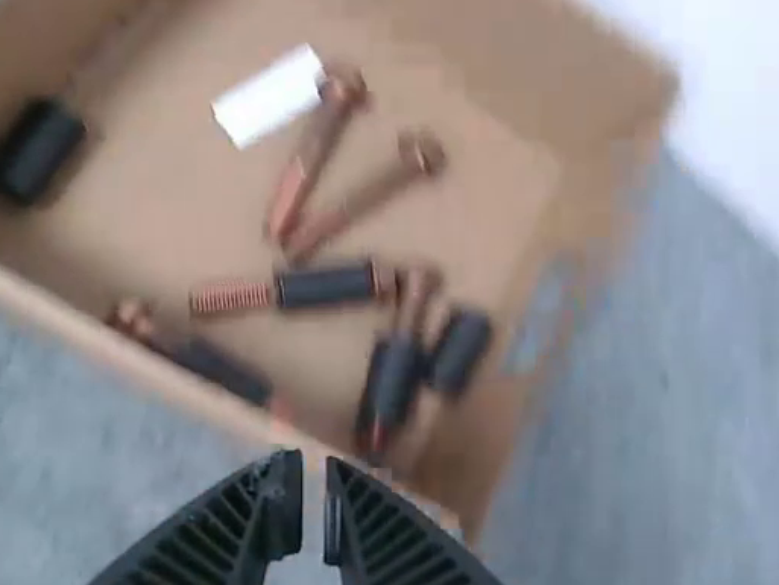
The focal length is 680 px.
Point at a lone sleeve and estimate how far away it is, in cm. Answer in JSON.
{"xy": [37, 146], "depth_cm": 22.8}
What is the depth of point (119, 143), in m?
0.252
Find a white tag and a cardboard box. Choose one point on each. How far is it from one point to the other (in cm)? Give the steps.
White tag: pixel (268, 98), depth ~ 26.9 cm
Cardboard box: pixel (146, 222), depth ~ 25.0 cm
Difference across the image ~ 6.7 cm
Depth difference = 26.9 - 25.0 = 1.9 cm
Straight-line distance = sqrt(difference across the image**2 + depth difference**2) = sqrt(6.7**2 + 1.9**2) = 7.0 cm
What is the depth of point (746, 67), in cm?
27.3
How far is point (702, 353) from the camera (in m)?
0.304
